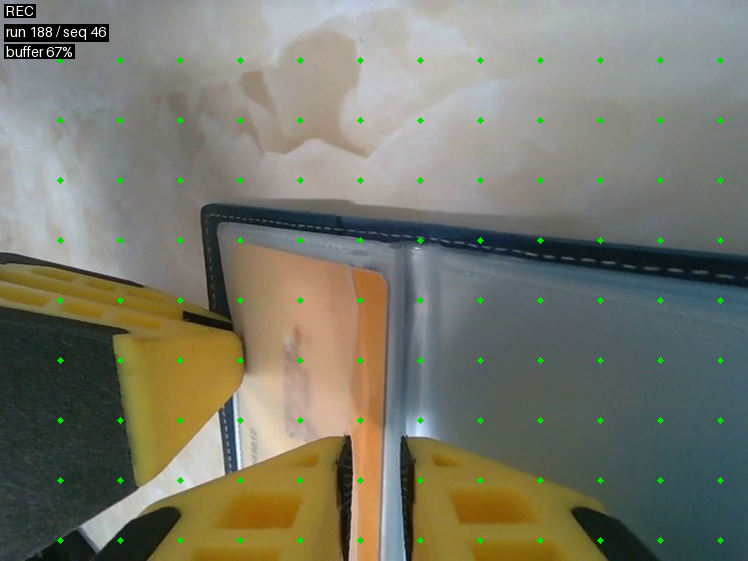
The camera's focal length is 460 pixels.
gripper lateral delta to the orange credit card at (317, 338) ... 1.3 centimetres to the left.
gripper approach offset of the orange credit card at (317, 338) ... 2.0 centimetres.
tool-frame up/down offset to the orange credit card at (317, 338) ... 1.6 centimetres up.
